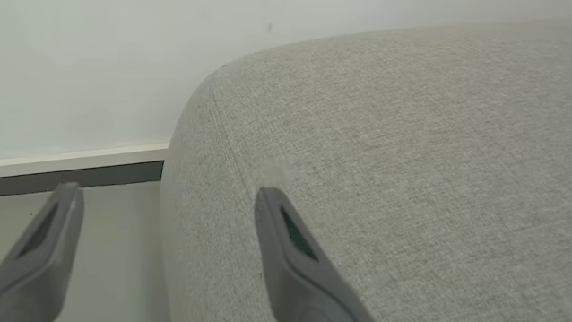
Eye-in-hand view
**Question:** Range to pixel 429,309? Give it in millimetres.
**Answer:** I'd estimate 176 mm.

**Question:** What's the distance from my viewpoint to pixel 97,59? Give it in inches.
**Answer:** Its depth is about 20.9 in.

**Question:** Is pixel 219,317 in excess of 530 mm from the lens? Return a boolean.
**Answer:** False

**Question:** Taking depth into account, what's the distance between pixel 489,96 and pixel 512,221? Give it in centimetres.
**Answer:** They're about 9.1 cm apart.

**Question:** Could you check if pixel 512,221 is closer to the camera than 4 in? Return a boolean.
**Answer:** False

